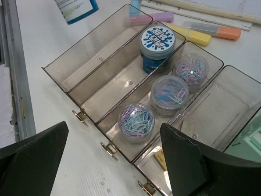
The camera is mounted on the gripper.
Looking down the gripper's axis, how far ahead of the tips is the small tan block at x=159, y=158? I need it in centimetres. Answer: Roughly 3.2 centimeters
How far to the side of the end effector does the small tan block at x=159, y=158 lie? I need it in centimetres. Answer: 6.9 centimeters right
